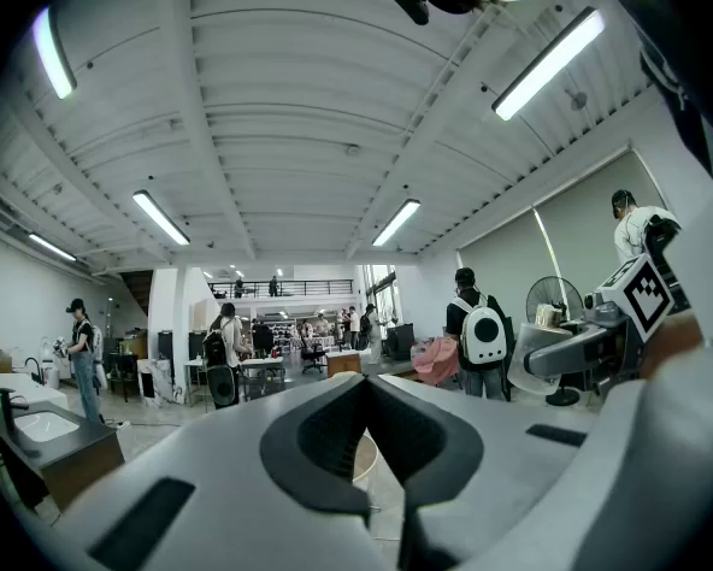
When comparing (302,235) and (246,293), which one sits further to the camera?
(246,293)

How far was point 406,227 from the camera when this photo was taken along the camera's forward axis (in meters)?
3.285

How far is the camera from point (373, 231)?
132.66 inches

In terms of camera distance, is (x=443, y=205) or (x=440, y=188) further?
(x=443, y=205)

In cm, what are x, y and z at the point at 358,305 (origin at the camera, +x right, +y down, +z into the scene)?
(5.7, 66.6, 601.2)

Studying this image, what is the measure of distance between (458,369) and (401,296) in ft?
9.840

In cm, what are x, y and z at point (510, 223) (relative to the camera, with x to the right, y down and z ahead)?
(269.4, -110.5, 250.4)

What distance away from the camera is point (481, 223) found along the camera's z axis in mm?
2830

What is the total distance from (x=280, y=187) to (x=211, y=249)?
92.71 inches

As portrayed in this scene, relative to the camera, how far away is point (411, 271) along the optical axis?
195.76 inches

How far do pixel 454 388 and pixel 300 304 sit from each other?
15.915 feet

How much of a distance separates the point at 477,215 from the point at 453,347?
245.2cm

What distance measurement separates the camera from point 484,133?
1.308 m

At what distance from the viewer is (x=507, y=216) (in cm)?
233.8

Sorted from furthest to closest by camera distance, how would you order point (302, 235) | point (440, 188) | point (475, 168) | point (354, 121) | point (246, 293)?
point (246, 293) > point (302, 235) > point (440, 188) > point (475, 168) > point (354, 121)

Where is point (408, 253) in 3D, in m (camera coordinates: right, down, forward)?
(1.367, -0.840, 4.582)

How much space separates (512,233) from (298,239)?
3.924 metres

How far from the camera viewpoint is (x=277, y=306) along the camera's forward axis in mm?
5798

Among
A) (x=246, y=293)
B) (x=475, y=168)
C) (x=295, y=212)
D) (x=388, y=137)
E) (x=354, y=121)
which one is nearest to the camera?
(x=354, y=121)

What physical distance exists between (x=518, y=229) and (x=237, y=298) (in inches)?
304.75

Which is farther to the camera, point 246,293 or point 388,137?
point 246,293

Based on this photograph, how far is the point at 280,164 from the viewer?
1.655 metres

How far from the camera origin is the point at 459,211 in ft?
9.215
